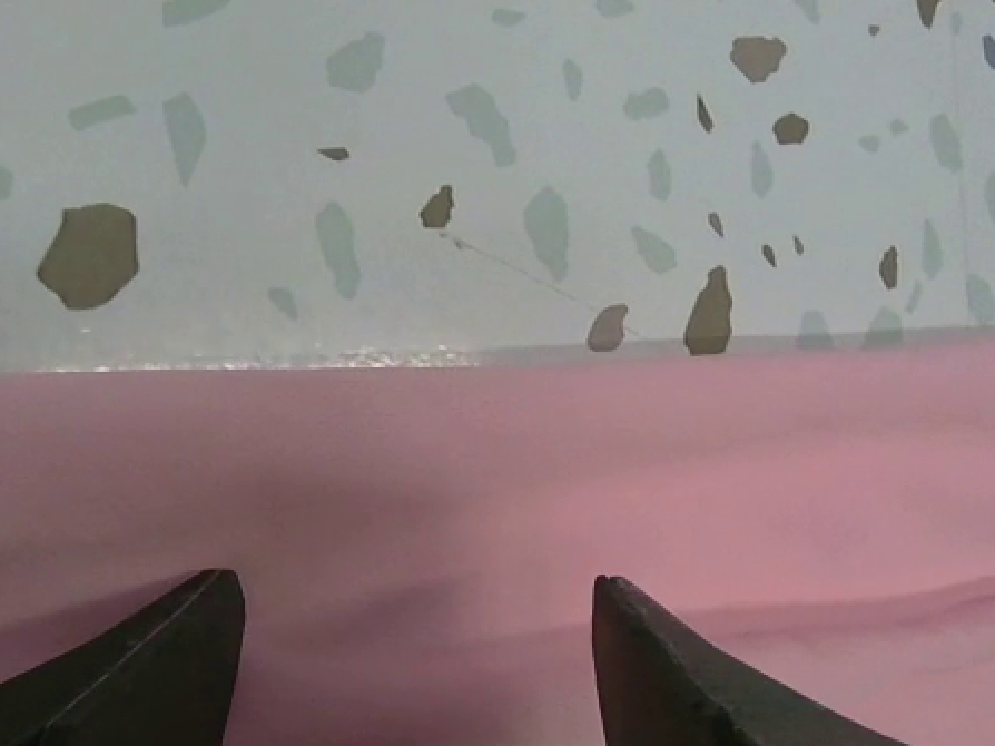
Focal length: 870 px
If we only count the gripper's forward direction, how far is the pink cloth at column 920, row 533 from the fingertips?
6.5 cm
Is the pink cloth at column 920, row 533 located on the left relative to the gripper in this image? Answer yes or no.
No
